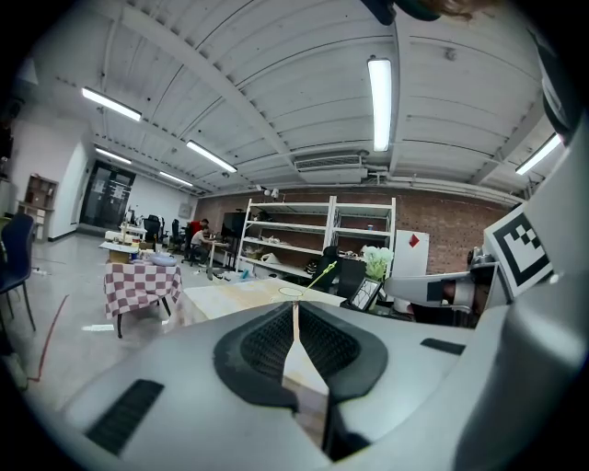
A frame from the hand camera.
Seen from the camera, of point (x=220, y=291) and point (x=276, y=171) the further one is point (x=276, y=171).
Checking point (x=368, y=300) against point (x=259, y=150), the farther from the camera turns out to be point (x=259, y=150).
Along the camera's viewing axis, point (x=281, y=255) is 323 centimetres out.
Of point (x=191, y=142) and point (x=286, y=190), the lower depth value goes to point (x=191, y=142).
